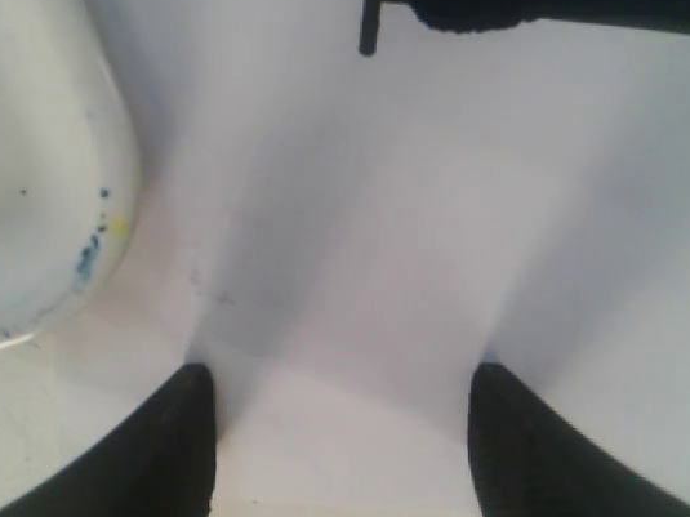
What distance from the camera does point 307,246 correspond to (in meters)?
0.12

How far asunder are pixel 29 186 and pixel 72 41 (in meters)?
0.03

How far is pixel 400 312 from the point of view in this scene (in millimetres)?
119

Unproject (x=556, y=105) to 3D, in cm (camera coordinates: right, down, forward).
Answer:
(3.5, -2.6, 10.6)

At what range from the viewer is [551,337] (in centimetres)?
12.0

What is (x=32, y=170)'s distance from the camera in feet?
0.35

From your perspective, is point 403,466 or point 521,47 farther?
point 403,466

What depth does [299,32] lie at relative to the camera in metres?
0.10

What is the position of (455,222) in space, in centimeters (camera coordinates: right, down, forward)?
(2.0, -0.6, 11.3)

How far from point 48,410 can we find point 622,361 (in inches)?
4.36

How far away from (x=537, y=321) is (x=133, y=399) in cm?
7.9

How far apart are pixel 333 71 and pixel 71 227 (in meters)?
0.05

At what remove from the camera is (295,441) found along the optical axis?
128mm

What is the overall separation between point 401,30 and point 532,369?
6.7cm

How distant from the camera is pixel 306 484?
0.429ft

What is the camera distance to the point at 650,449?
127mm

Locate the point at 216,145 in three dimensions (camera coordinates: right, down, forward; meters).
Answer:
(-0.022, -0.020, 0.109)

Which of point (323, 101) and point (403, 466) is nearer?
point (323, 101)

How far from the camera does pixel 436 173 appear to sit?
0.361 feet

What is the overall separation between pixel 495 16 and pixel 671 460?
0.09 meters
